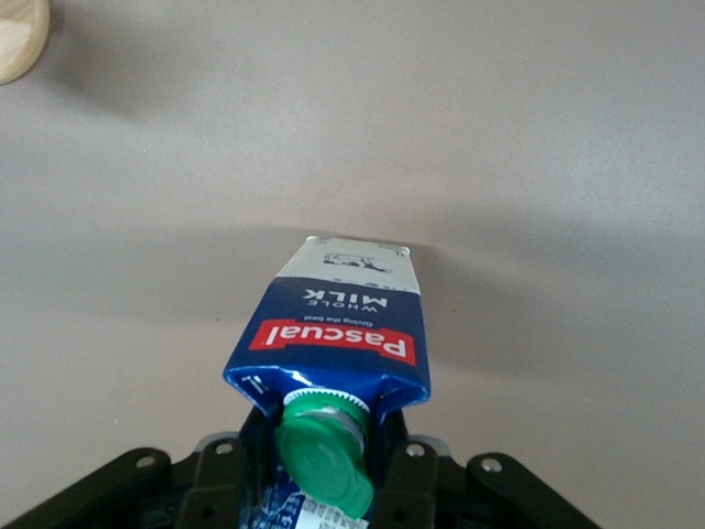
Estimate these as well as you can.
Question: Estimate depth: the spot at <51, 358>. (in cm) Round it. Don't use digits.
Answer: Forty-one centimetres.

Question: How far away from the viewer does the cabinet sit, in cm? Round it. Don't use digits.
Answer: No cabinet in view.

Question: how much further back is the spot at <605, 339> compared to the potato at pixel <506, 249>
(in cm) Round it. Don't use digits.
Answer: Potato not found.

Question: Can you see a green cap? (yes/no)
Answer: Yes.

